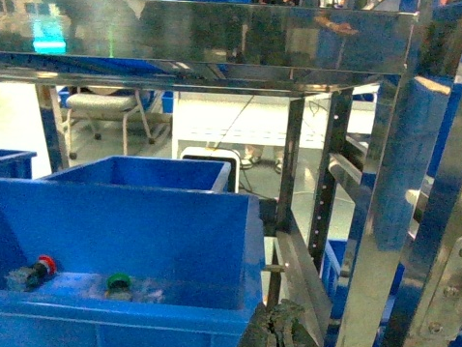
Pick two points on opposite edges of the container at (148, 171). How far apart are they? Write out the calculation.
Physical size ~ 35.5 cm
Edges: (73, 167), (228, 176)
Apparent size = sqrt((228 - 73)**2 + (176 - 167)**2) = 155 px
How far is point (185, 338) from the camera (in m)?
0.335
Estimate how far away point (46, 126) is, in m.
1.010
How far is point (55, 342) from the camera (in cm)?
34.4
